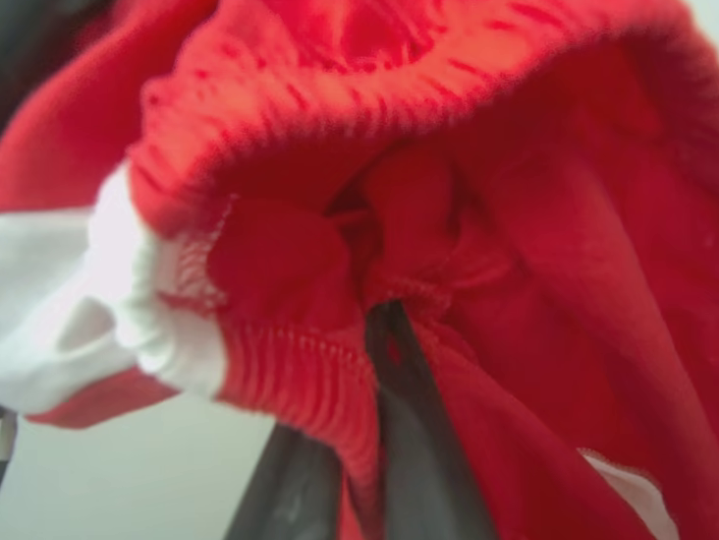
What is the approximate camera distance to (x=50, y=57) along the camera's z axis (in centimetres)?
9.5

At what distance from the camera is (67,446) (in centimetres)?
60.8

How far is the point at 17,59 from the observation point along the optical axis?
9.1 cm

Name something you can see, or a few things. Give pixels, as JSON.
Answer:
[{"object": "clothing", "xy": [442, 146]}]

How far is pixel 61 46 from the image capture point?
9.6 centimetres

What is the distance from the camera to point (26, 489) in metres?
0.598

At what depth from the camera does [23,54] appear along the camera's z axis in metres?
0.092

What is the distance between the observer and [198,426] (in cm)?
60.9

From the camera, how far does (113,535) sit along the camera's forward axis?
598mm
